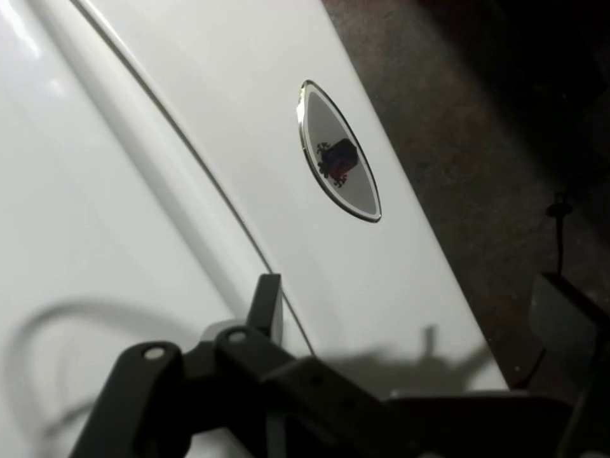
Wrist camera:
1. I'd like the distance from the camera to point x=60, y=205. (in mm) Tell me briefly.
About 224 mm from the camera.
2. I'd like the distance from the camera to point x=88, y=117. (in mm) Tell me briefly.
About 219 mm from the camera.
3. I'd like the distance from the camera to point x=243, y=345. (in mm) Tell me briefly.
About 112 mm from the camera.
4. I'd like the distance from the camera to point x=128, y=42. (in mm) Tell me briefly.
About 226 mm from the camera.
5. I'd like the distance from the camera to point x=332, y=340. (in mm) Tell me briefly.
About 280 mm from the camera.
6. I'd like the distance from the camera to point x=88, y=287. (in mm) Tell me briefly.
About 229 mm from the camera.
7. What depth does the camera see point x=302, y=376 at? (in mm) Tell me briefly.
93 mm from the camera.
